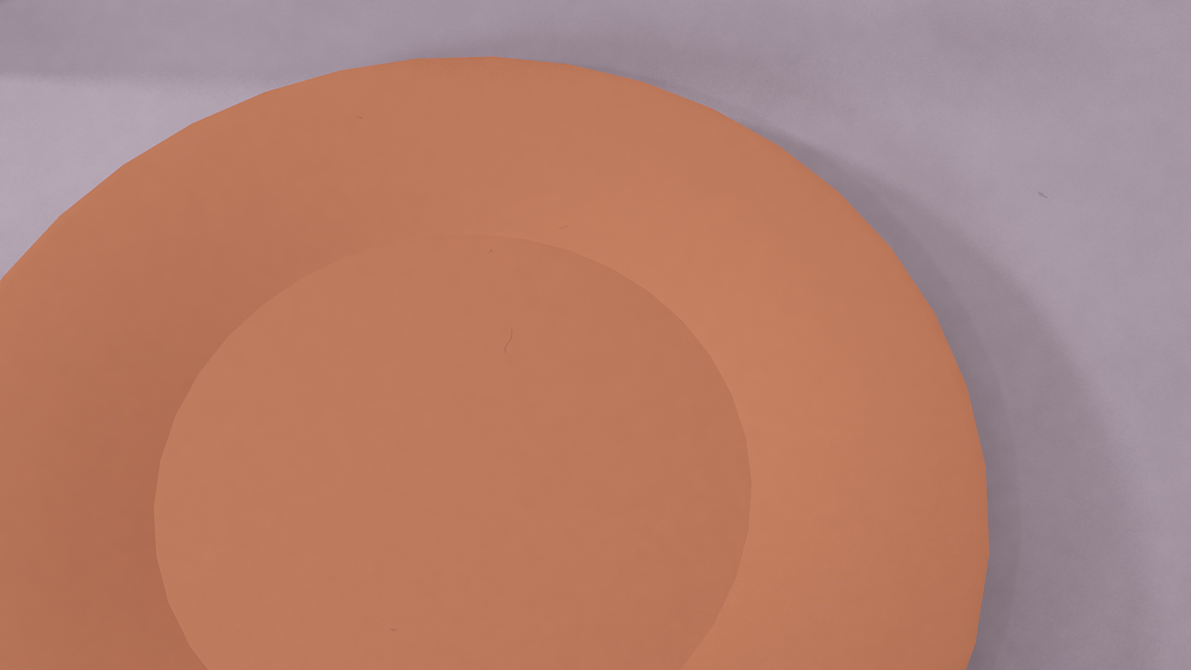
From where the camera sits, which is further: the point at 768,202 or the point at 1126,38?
the point at 1126,38

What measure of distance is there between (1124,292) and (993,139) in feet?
0.195

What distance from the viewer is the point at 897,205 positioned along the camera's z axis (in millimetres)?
361

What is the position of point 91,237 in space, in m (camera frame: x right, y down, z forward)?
(-0.129, -0.025, 0.332)

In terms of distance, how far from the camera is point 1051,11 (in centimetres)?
40.3

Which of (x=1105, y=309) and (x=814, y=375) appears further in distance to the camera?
(x=1105, y=309)

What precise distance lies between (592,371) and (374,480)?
6.0 cm

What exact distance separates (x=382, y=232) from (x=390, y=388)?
0.157ft

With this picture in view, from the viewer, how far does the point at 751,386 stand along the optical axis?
323mm

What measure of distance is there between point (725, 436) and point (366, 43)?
169mm

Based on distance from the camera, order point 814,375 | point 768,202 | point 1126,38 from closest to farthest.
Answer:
point 814,375 < point 768,202 < point 1126,38

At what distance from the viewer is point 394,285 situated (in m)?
0.340

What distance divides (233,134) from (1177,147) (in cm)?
26.7

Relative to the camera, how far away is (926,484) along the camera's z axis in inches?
11.76

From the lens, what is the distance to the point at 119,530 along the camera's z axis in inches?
11.77

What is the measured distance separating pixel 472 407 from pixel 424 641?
0.197 ft

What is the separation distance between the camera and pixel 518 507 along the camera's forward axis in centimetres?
30.6

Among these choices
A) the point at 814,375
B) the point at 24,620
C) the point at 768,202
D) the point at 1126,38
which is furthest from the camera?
the point at 1126,38

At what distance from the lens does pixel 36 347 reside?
0.316 metres

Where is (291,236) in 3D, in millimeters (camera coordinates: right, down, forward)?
(-81, -26, 343)

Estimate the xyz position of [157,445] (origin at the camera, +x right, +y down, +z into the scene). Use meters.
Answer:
(-0.106, 0.027, 0.313)

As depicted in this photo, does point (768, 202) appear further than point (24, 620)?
Yes

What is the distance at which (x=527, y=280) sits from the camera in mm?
341
